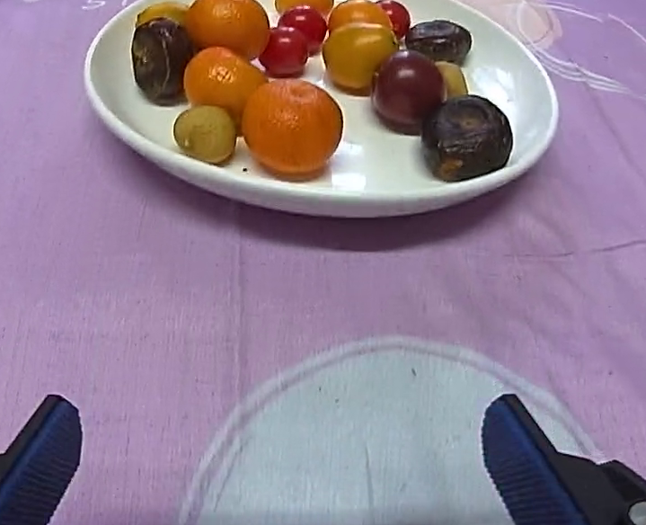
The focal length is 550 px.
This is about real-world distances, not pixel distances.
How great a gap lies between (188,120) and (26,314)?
10.7 cm

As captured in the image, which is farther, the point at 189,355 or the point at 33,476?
the point at 189,355

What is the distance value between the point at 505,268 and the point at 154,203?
6.22 inches

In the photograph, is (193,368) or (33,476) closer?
(33,476)

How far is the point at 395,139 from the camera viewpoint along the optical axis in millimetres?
274

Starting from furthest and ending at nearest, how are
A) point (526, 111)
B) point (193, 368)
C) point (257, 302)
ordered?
point (526, 111) > point (257, 302) > point (193, 368)

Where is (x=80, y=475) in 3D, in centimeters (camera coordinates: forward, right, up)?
(15.8, -7.8, -7.0)

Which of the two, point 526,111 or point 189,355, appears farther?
point 526,111

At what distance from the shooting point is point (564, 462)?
88 millimetres

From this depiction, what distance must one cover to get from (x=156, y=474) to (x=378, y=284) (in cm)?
11.2

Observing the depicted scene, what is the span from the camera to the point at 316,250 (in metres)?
0.229

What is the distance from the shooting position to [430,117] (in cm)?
24.5

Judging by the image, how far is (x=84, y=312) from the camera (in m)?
0.198

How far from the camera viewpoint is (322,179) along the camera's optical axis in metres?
0.248

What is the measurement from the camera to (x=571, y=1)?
0.435m

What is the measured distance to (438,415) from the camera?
18.7 centimetres

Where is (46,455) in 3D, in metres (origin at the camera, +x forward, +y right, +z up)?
(0.092, -0.052, -0.037)

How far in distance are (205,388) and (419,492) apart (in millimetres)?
81

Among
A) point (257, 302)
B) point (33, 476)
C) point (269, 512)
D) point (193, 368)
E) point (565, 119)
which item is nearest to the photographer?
point (33, 476)

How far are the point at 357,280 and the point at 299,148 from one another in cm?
6.0

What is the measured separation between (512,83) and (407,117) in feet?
0.316

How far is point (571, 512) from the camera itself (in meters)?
0.076

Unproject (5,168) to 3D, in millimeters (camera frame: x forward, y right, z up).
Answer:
(244, -160, 48)
